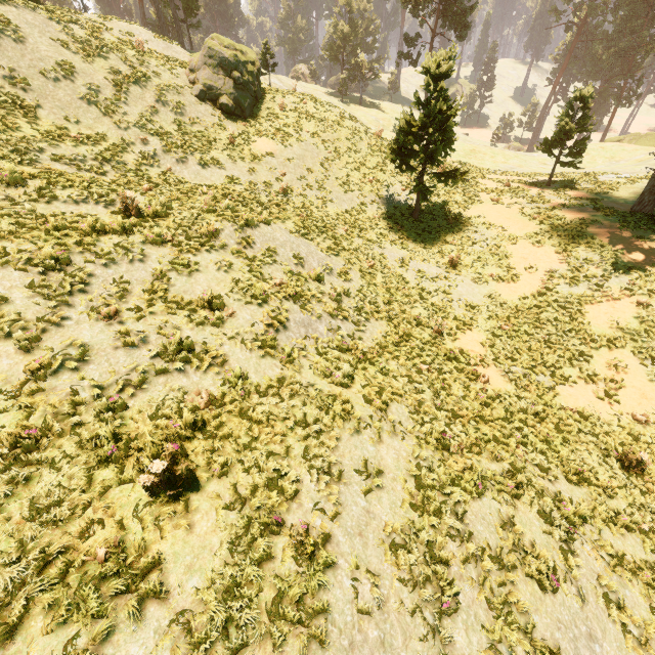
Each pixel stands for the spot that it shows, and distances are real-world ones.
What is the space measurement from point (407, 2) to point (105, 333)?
52.6 metres

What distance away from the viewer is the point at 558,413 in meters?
11.6

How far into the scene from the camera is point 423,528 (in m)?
6.09

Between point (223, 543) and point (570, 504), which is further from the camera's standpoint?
point (570, 504)

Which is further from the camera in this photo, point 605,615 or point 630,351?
point 630,351

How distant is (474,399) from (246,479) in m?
8.32

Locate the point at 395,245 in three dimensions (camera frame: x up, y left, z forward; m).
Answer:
(4.91, -4.05, 19.50)

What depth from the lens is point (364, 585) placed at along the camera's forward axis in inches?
196

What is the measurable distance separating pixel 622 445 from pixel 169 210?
17.2m

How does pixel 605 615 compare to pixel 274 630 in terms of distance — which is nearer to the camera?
pixel 274 630

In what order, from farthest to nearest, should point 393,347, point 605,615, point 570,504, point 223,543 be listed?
point 393,347, point 570,504, point 605,615, point 223,543

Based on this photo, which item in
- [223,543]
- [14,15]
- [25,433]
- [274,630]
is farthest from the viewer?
[14,15]

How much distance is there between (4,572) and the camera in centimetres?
380

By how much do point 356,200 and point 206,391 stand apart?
1842 cm

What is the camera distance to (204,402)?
650cm

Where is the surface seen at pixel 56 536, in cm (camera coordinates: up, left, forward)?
(-270, 349, 423)

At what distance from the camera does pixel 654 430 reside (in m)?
11.2

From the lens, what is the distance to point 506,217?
68.2ft

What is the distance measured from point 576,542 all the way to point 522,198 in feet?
71.7

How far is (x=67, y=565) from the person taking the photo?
13.2 feet

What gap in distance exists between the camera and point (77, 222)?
9273 millimetres

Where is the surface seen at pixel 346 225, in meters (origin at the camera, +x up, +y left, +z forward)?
(5.95, -1.11, 19.14)

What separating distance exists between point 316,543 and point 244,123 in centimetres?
2302
